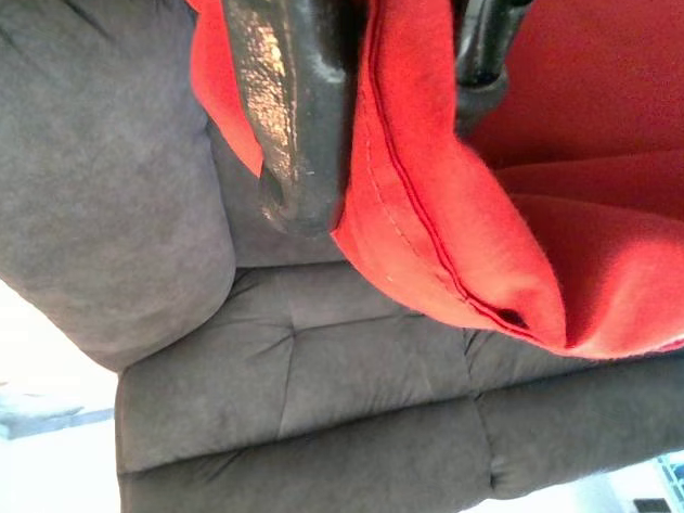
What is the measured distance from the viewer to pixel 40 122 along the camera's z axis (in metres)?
0.331

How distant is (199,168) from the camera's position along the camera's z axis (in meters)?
0.504

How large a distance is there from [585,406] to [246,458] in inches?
28.69

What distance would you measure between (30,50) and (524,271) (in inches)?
15.21

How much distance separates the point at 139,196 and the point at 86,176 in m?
0.063

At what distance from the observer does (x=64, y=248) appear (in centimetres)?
46.1

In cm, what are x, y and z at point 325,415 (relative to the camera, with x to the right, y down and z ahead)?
(-3.2, 31.4, 84.3)

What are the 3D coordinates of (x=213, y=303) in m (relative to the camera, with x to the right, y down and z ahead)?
(-0.234, 0.085, 0.776)

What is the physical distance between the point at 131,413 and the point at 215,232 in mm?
402

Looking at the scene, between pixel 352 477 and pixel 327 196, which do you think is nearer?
pixel 327 196

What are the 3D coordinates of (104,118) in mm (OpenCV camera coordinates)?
(-200, -116, 357)

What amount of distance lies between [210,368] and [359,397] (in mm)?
296

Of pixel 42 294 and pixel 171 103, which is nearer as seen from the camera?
pixel 171 103

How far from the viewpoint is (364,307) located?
89.0 cm

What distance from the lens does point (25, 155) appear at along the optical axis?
345 millimetres

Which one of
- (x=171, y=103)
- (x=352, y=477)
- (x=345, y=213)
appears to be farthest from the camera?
(x=352, y=477)

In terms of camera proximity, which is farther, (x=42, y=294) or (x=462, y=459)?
(x=462, y=459)

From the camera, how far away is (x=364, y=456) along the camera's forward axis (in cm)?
82.2

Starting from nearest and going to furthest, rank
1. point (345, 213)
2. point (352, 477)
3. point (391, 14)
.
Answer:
point (391, 14)
point (345, 213)
point (352, 477)

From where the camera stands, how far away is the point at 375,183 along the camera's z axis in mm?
61

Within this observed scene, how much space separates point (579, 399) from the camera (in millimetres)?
941

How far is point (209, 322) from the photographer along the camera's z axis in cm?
81.2

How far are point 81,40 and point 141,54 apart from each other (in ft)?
0.146
